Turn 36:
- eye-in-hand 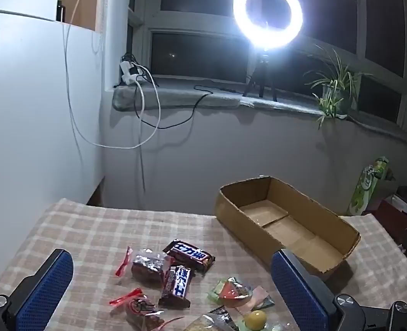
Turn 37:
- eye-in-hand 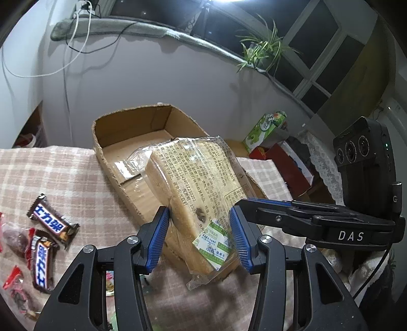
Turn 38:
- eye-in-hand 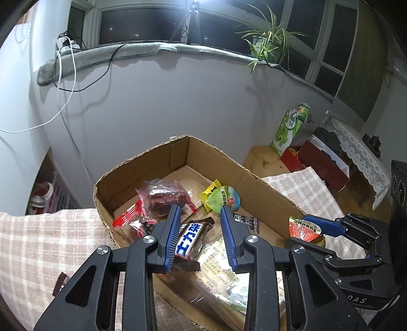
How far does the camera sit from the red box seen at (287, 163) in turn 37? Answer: About 28.2 inches
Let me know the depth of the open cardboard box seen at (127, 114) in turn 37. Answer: About 8.6 inches
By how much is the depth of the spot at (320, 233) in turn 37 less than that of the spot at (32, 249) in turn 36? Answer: 9.0 inches
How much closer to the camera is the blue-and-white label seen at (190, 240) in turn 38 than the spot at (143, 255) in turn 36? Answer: 6.8 inches
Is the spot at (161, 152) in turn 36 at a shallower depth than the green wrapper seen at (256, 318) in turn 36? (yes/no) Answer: No
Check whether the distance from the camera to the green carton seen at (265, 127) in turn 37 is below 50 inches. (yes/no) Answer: Yes
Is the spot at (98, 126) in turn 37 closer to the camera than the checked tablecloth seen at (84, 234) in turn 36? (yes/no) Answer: Yes
